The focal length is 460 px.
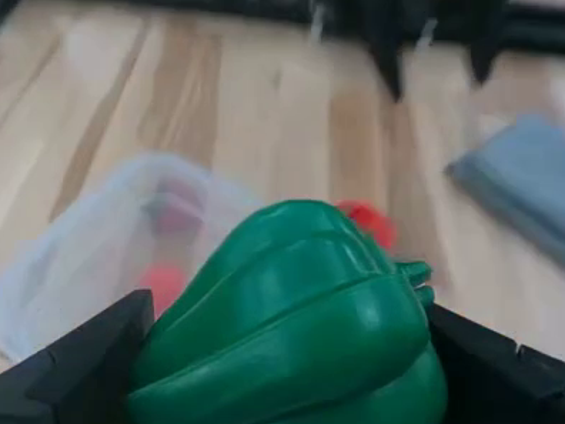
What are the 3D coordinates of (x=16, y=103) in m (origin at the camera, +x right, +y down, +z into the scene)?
(-0.221, -0.091, 0.361)

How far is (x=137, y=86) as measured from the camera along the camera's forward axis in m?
0.396

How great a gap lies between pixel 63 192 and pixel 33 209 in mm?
24

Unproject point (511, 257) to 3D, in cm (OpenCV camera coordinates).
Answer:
(15.5, 3.2, 33.9)

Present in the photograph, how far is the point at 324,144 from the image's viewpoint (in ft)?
1.256

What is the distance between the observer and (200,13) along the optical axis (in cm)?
48.0

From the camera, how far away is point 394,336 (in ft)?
0.227

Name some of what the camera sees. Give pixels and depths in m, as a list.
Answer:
- dark green toy pepper (291, 329): 0.070 m

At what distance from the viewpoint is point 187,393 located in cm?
7.3

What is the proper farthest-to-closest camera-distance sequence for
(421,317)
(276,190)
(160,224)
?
1. (276,190)
2. (160,224)
3. (421,317)

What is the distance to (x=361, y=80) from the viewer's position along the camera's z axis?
0.444 meters

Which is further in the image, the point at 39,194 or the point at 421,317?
the point at 39,194

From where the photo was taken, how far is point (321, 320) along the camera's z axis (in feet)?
0.228

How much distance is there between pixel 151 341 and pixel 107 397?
1.5 centimetres

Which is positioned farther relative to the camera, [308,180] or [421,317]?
[308,180]

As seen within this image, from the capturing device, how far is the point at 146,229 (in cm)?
30.5

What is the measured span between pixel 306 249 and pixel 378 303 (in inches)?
0.56

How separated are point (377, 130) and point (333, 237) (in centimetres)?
33.9
